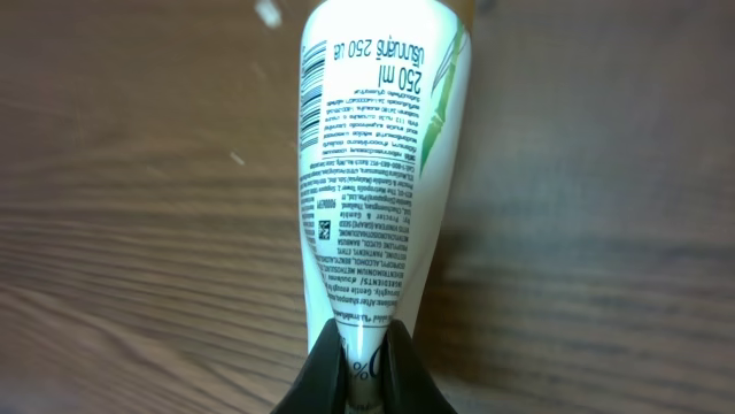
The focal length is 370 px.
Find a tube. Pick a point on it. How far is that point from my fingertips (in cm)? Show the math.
Where the fingertips would meet: pixel (363, 342), depth ≈ 9.5 cm
Tube: pixel (386, 47), depth ≈ 8.7 cm
Ahead = object depth − fingertip depth = 8.7 − 9.5 = -0.8 cm
Right of the fingertips ≈ 0.5 cm
Down from the fingertips ≈ -7.2 cm
Straight-line distance = √(ahead² + right² + down²) = √((-0.8)² + 0.5² + (-7.2)²) = 7.3 cm
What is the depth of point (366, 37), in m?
0.088
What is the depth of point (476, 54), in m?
0.187
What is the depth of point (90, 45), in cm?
26.4
